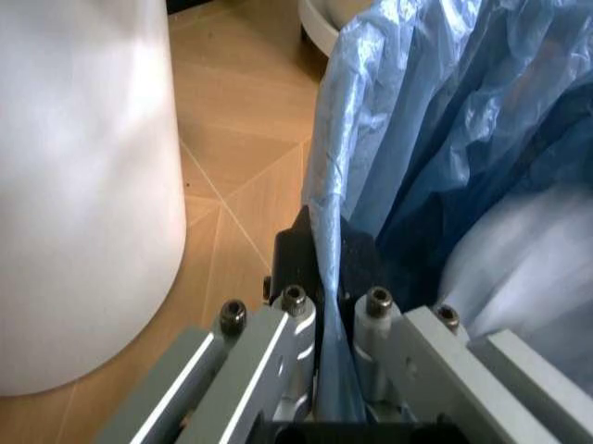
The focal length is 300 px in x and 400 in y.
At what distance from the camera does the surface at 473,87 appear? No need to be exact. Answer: 175 mm
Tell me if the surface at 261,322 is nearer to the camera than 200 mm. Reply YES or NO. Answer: YES
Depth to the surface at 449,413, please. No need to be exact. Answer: 64 mm
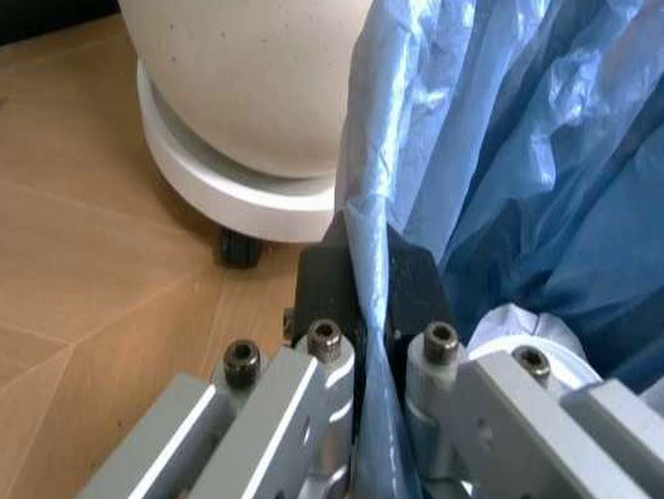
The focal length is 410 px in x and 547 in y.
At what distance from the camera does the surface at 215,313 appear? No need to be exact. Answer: 493 mm
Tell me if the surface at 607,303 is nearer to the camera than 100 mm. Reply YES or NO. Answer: NO
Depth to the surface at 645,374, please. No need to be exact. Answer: 222 mm
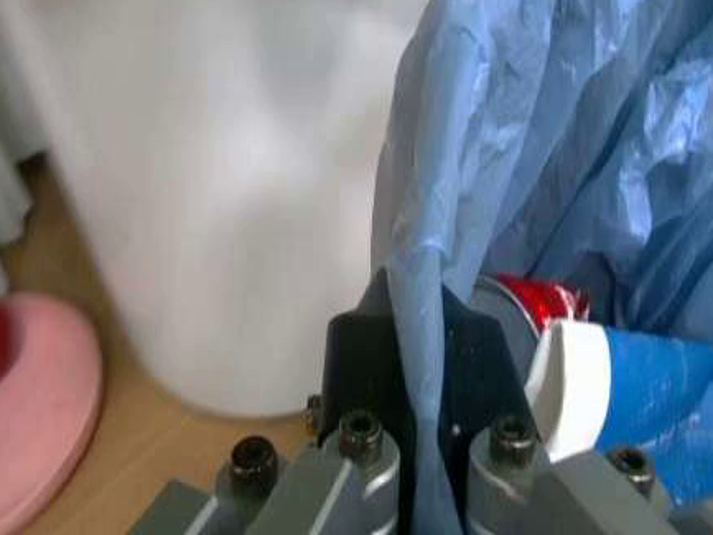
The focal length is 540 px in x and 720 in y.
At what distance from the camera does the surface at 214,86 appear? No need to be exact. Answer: 319 mm
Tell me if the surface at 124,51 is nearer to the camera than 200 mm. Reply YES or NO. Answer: NO
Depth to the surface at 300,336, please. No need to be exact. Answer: 452 mm
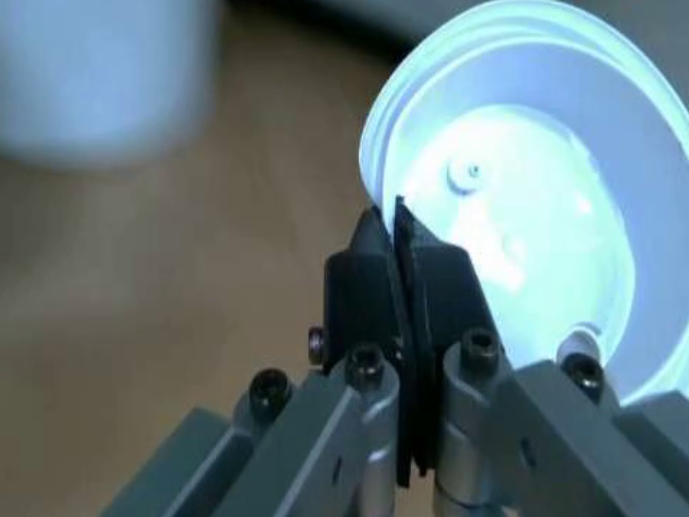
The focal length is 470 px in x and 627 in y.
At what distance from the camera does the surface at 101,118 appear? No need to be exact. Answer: 552 mm
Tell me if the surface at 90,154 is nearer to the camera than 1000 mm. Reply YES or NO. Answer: YES
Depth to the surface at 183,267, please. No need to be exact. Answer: 457 mm
